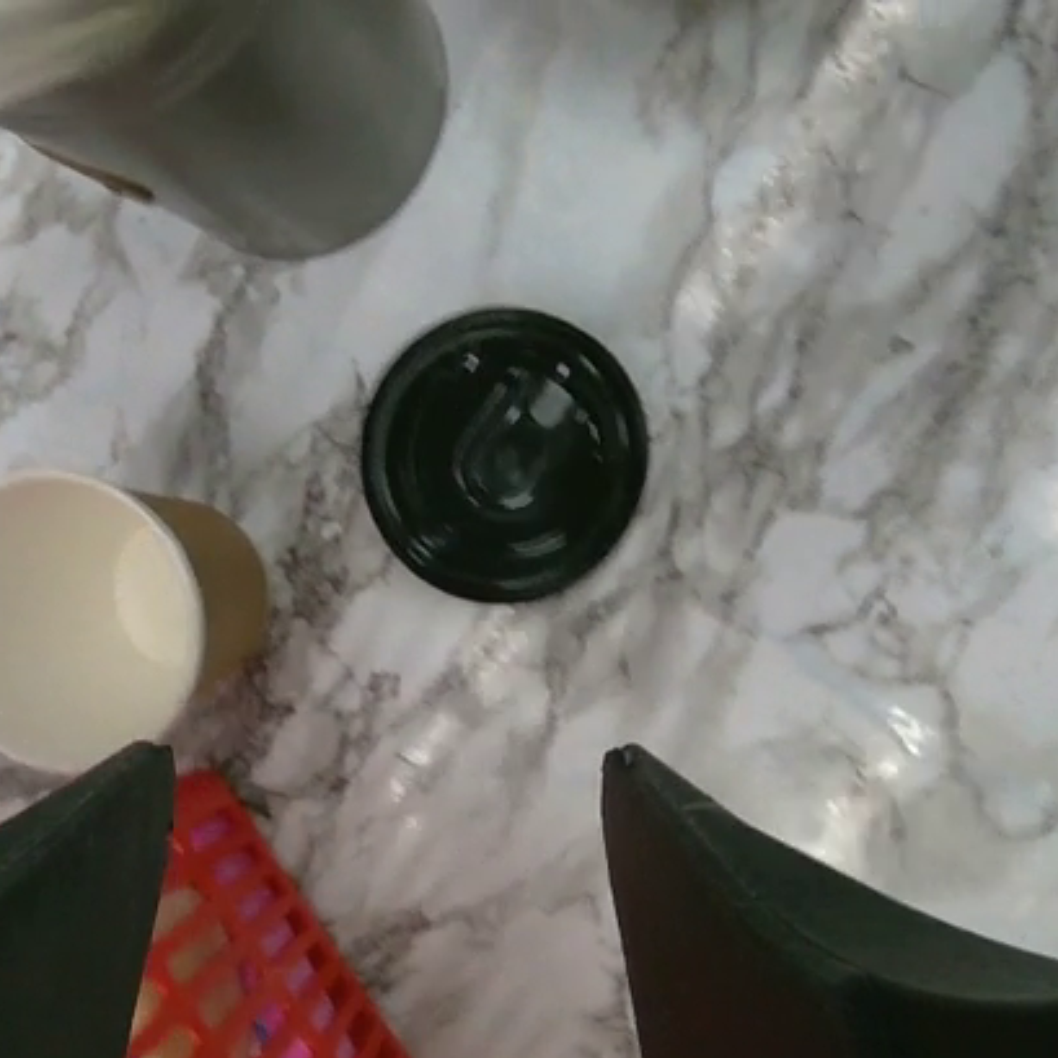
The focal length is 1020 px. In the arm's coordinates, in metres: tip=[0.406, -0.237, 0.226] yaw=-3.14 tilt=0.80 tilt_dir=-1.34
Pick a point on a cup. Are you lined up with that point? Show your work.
Cup: at (86, 606)
Going straight down, the gripper lands at: (545, 625)
Gap right in the image ≈ -0.165 m
Gap up in the image ≈ 0.006 m
Image right, in the arm's axes = (cos(yaw), sin(yaw)) = (cos(-3.14), sin(-3.14)) = (-1.000, -0.002)
Image up, in the arm's axes = (-sin(yaw), cos(yaw)) = (0.002, -1.000)
Move = gap right × image right + gap up × image up = -0.165 × (-1.000, -0.002) + 0.006 × (0.002, -1.000) = (0.165, -0.006) m
Goal = tip + move = (0.406, -0.237) + (0.165, -0.006) = (0.571, -0.243) m
Length of the move = √(0.165² + (-0.006)²) = 0.165 m
Lined up (within 0.02 m)? 0.165 ≥ 0.02, so no
